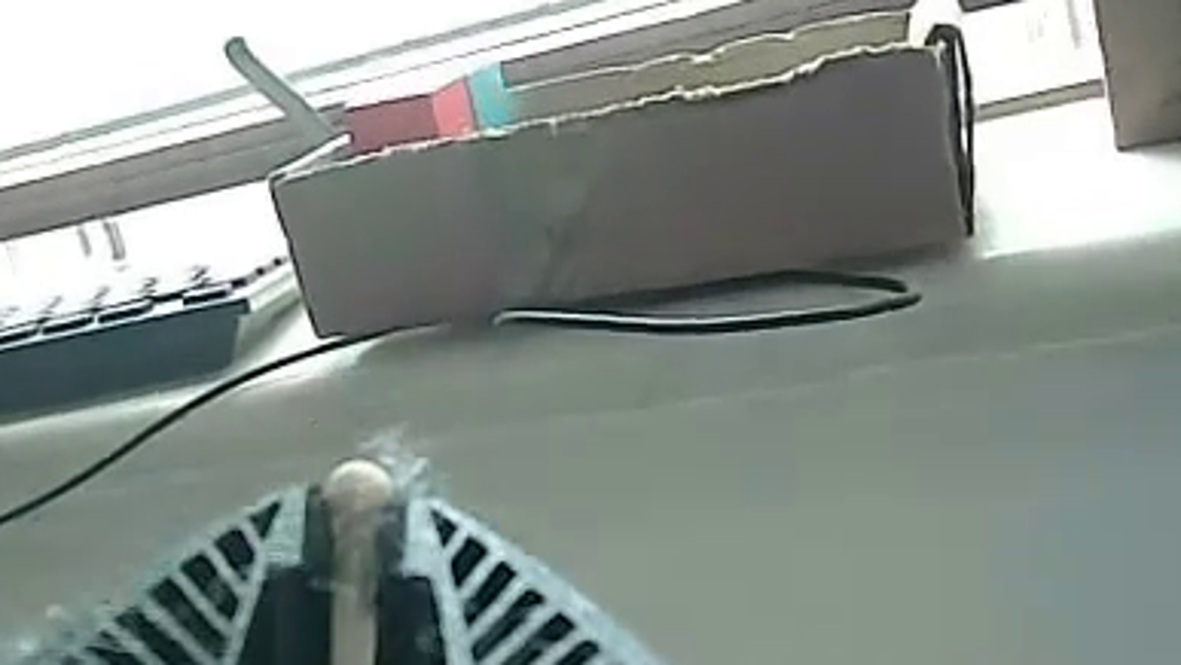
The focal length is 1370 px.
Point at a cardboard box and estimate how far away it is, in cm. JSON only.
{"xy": [819, 163], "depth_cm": 33.9}
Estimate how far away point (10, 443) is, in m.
0.425
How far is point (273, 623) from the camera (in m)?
0.115
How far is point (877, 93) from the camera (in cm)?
32.9
